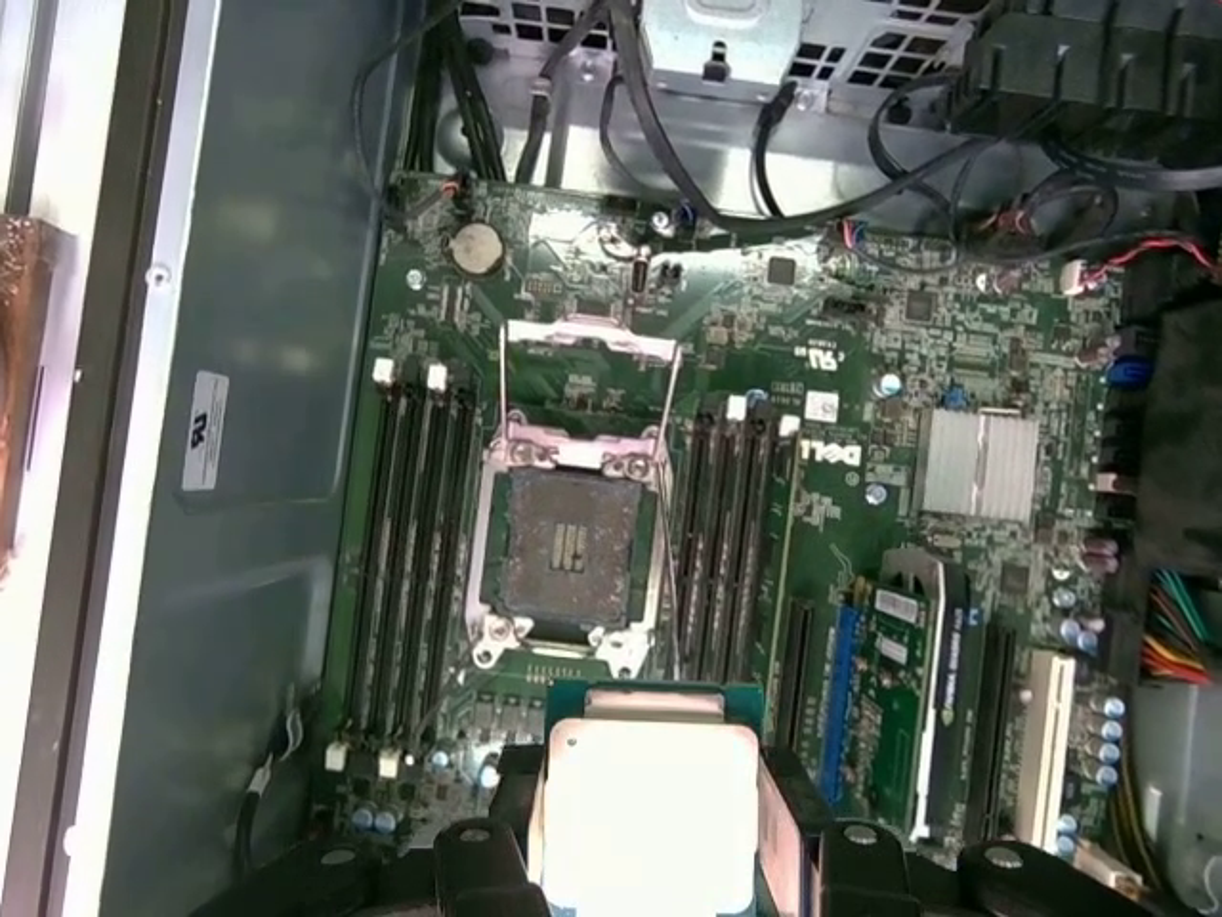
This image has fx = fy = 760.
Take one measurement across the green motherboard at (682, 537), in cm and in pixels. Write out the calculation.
Real span ≈ 30.3 cm
Endpoints: (349, 502), (1093, 581)
Span in pixels = √((1093 - 349)² + (581 - 502)²) = 748 px
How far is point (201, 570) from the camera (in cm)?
20.0
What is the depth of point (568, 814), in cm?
14.6
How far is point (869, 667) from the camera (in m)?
0.275
